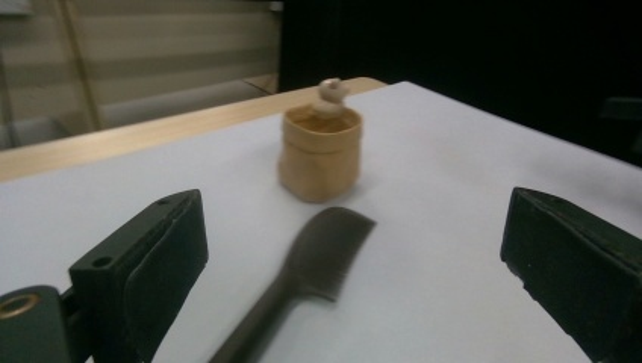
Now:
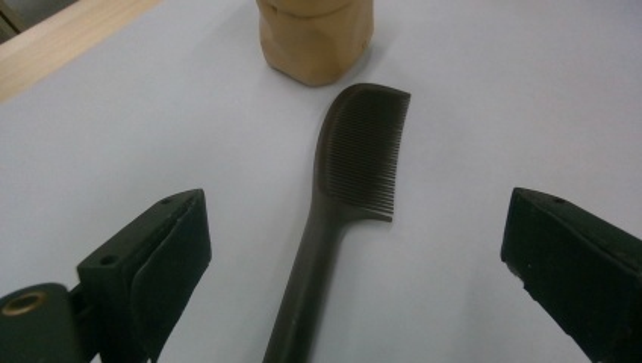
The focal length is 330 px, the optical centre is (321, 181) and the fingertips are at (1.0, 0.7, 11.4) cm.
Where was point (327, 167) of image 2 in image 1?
[297, 253]
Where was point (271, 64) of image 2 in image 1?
[280, 180]
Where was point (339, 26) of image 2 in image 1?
[331, 163]
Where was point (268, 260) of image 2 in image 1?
[229, 309]
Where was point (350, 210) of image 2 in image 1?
[305, 286]
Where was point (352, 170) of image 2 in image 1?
[315, 260]
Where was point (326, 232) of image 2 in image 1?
[281, 294]
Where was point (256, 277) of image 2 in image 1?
[215, 319]
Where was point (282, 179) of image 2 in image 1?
[261, 256]
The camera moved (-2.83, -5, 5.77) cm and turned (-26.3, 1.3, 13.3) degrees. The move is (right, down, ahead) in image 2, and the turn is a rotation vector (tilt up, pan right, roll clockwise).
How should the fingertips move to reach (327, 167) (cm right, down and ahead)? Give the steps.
Same point in image 1: (297, 253)
Lens distortion: small
Without the rotation = (297, 253) rotated by (26.3, -1.3, -13.3) degrees = (289, 105)
Parallax in y = 105 − 167 = -62 px
Pixels from centre = 105 − 181 = -76 px
Depth = (focal length × move down − pixels from centre × move ahead) / parallax = (330 × (-5) − (-76) × 5.77) / (-62) = (-1650 − (-438.52)) / (-62) = -1211.48 / (-62) = 19.5 cm
Right of the camera = (x − centre x) × depth / focal length = (327 − 321) × 19.5 / 330 = 0.4 cm
Down from the camera = (y − centre y) × depth / focal length = (167 − 181) × 19.5 / 330 = -0.8 cm
Offset = (right, down, depth) − fingertips = (0.4, -0.8, 19.5) − (1.0, 0.7, 11.4) = (-0.6, -1.5, 8.1) cm
Between the fingers? no
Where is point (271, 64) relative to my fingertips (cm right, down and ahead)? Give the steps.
Same point in image 1: (280, 180)
Lens distortion: small
Without the rotation = (280, 180) rotated by (26.3, -1.3, -13.3) degrees = (249, 30)
Parallax in y = 30 − 64 = -34 px
Pixels from centre = 30 − 181 = -151 px
Depth = (focal length × move down − pixels from centre × move ahead) / parallax = (330 × (-5) − (-151) × 5.77) / (-34) = (-1650 − (-871.27)) / (-34) = -778.73 / (-34) = 22.9 cm
Right of the camera = (x − centre x) × depth / focal length = (271 − 321) × 22.9 / 330 = -3.5 cm
Down from the camera = (y − centre y) × depth / focal length = (64 − 181) × 22.9 / 330 = -8.1 cm
Offset = (right, down, depth) − fingertips = (-3.5, -8.1, 22.9) − (1.0, 0.7, 11.4) = (-4.5, -8.8, 11.5) cm
Between the fingers? no
